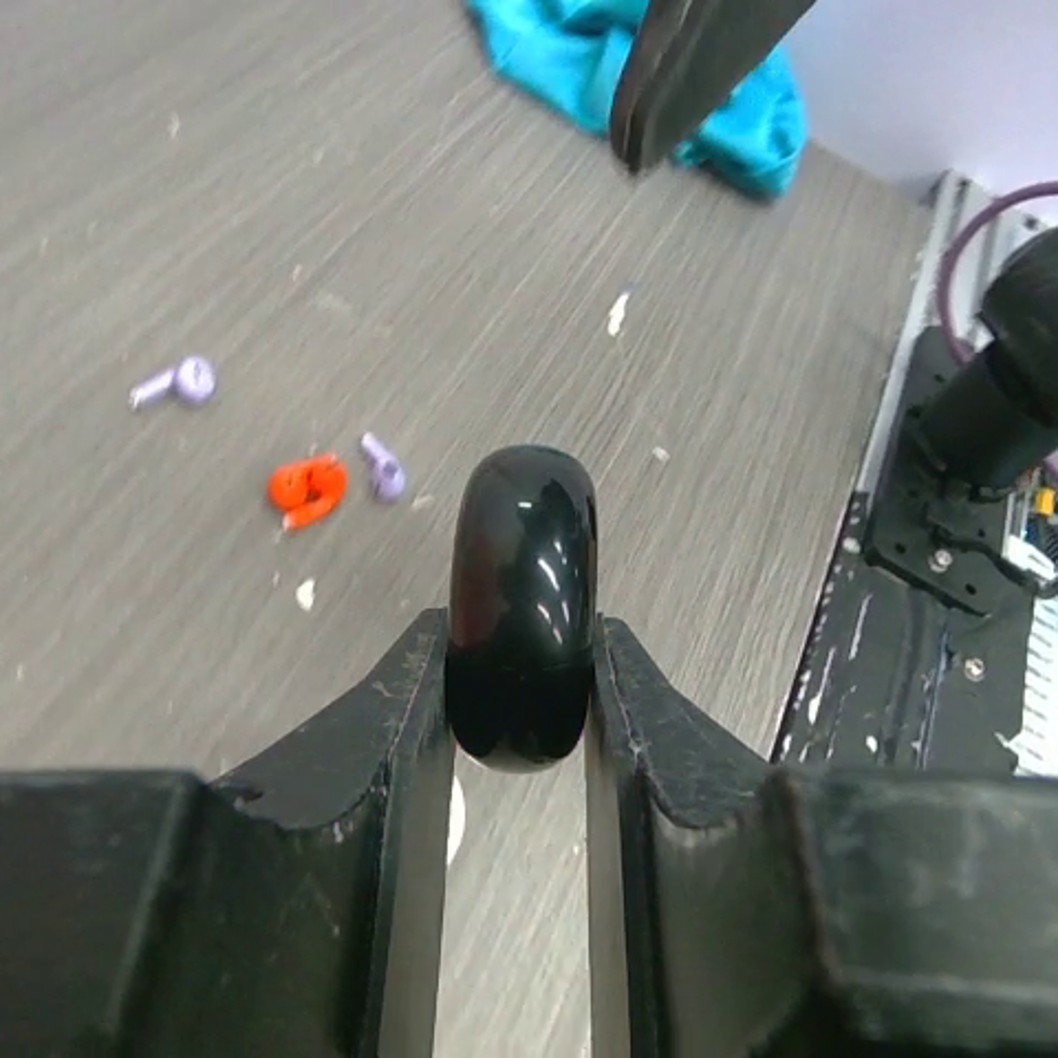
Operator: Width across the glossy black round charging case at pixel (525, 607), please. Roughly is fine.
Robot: 2 cm or so.
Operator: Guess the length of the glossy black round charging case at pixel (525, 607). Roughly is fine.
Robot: I'd put the glossy black round charging case at pixel (525, 607) at 5 cm.
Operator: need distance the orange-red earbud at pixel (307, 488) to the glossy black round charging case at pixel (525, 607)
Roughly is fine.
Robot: About 24 cm.
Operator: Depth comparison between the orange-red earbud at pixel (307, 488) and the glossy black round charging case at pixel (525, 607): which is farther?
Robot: The orange-red earbud, I'd say.
